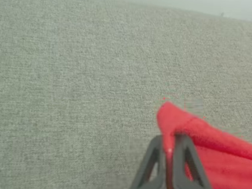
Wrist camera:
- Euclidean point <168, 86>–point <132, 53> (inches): 1.5
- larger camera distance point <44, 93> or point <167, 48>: point <167, 48>
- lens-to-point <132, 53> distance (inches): 8.5
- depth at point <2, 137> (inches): 6.1
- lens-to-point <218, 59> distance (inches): 9.3
